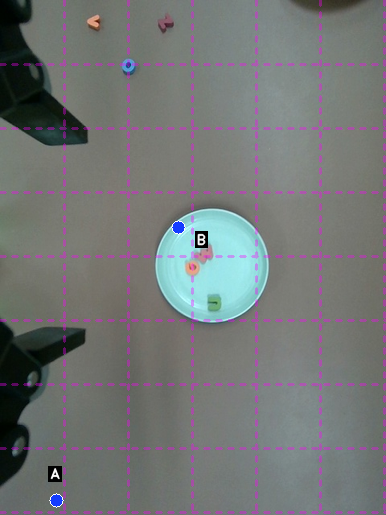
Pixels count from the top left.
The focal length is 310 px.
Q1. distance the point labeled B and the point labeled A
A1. approx. 59.6 cm

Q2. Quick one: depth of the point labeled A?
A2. approx. 61.8 cm

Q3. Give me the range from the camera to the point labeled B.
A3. approx. 55.9 cm

